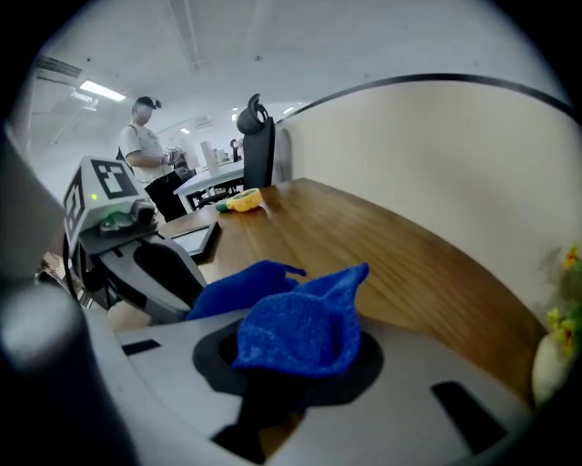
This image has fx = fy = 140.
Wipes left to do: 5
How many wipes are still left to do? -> There are 5 wipes left to do.
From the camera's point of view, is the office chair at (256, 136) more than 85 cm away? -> No.
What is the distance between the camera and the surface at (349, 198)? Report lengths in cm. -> 32.6 cm.
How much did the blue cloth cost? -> The photo doesn't show the price of the cloth, so I can't tell.
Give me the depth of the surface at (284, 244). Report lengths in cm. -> 22.1 cm.
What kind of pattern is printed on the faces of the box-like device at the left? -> It has black and white square markers that look like fiducial tags.
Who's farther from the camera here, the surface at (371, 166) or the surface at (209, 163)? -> The surface at (209, 163).
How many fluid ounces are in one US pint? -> One US pint contains 16 US fluid ounces.
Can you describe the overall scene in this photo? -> A gripper is holding a blue cloth above a wooden desk in what looks like an office. A low cream partition runs along the desk, and a person in a light top and a dark cap stands in the background. There are yellow flowers at the right edge and ceiling lights overhead.
